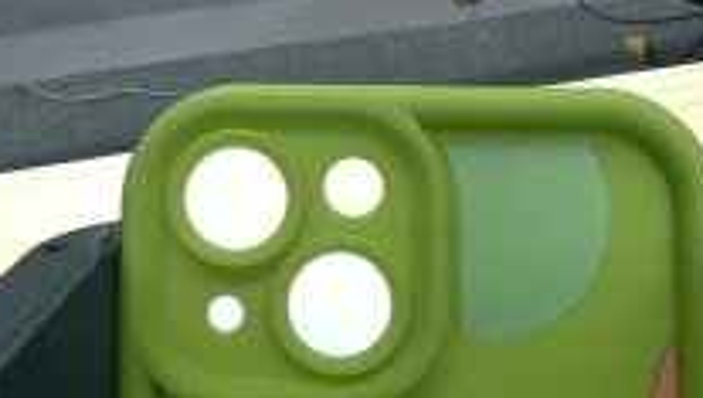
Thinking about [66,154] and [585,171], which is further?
[66,154]

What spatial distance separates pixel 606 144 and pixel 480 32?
5.070 feet

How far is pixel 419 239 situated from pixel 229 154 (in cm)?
2.6

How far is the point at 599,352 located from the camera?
9.2 cm

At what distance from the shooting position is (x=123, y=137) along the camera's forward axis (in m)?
1.333

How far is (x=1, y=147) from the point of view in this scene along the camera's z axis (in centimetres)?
131.0

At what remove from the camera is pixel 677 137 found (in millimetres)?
92

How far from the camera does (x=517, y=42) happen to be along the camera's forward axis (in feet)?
5.090

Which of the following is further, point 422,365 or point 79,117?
point 79,117

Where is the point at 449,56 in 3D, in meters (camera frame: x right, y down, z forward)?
(0.202, -0.292, 1.516)

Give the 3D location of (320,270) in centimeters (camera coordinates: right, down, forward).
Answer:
(-0.4, 0.9, 9.1)

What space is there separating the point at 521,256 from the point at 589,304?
0.010m

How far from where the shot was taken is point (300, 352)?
0.089 m

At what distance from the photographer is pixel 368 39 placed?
155.9 cm

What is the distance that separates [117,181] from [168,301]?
0.248 m

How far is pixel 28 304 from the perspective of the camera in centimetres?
7.6

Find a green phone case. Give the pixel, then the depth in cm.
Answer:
(416, 365), 8.9 cm

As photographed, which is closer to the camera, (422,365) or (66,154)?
(422,365)
